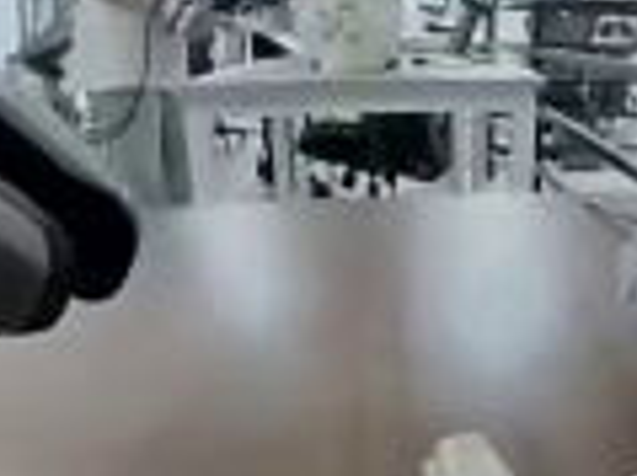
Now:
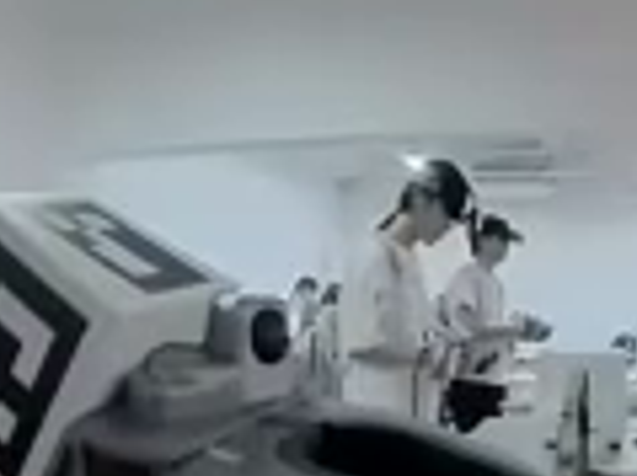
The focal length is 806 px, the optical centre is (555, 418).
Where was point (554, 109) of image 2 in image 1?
out of view
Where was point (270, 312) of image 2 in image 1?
moved
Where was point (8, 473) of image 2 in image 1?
moved
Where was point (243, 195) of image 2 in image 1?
out of view
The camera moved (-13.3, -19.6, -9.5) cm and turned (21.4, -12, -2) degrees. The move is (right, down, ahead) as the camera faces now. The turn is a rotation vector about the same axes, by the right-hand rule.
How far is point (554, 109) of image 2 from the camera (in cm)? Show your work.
Same point in image 1: out of view, so can't triangulate
Depth by eye: about 399.8 cm
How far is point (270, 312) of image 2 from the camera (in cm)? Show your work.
Same point in image 1: it moved, so can't triangulate
Depth by eye: about 24.2 cm
